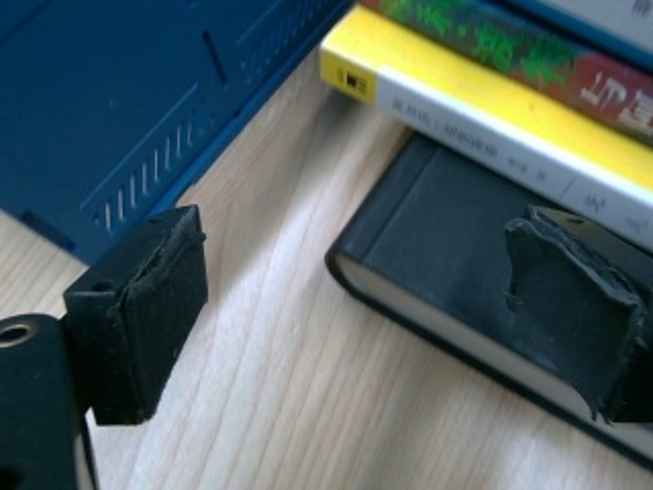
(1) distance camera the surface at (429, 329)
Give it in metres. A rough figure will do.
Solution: 0.14 m
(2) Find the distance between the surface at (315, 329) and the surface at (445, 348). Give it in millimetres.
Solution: 43 mm
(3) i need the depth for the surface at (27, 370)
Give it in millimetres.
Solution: 60 mm
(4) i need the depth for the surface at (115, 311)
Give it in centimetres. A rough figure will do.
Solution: 7 cm
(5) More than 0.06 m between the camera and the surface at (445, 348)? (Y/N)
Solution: Y
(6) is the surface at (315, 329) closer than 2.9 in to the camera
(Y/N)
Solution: N
